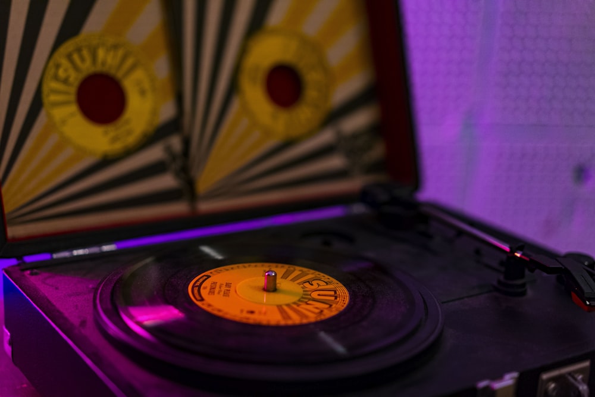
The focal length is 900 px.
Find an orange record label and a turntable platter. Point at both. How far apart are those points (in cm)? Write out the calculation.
Orange record label: pixel (263, 304), depth ≈ 48.6 cm
Turntable platter: pixel (268, 323), depth ≈ 45.8 cm
Gap across the image ≈ 0.7 cm
Depth gap = 48.6 - 45.8 = 2.8 cm
Total distance = sqrt(gap across the image^2 + depth gap^2) = sqrt(0.7^2 + 2.8^2) = 2.9 cm
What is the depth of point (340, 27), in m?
0.693
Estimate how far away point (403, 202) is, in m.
0.652
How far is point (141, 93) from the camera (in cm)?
60.6
